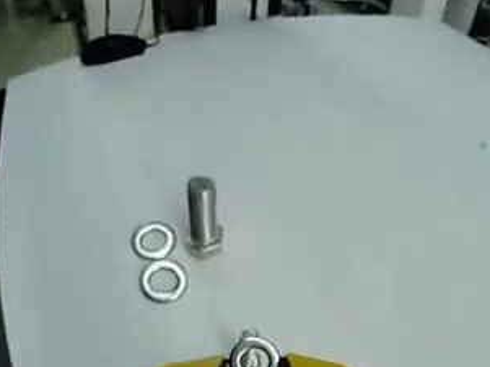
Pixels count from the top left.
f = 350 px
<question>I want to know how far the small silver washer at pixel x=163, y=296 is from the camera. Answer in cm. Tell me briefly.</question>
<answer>Along the camera's viewing axis, the small silver washer at pixel x=163, y=296 is 24.0 cm out.</answer>
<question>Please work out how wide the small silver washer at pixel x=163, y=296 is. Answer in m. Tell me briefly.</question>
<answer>To grasp the small silver washer at pixel x=163, y=296, the gripper must open about 0.035 m.</answer>
